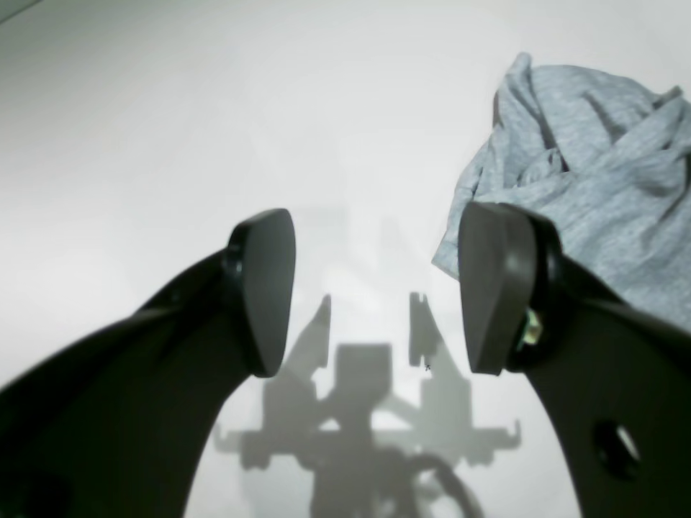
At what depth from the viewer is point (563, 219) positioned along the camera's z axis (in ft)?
0.722

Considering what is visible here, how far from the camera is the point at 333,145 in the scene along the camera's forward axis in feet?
0.923

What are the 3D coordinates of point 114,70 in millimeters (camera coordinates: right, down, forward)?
(-178, -146, 322)

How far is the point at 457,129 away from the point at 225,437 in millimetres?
253

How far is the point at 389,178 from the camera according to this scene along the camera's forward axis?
0.886 ft

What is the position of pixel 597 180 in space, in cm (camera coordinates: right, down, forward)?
(14.9, -4.6, 21.6)

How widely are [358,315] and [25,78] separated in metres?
0.324

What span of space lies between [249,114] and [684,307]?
31.4cm

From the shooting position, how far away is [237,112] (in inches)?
11.73

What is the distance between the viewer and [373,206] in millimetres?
267

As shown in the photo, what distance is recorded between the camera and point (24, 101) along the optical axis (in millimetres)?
327

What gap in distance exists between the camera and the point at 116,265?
0.928 ft

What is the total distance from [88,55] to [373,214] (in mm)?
264

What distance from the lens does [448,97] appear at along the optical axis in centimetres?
27.7

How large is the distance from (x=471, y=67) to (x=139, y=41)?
10.17 inches

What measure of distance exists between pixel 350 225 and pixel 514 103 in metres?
0.134

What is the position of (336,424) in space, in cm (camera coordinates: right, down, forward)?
(-0.5, 10.1, 24.0)

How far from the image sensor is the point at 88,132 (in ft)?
1.023
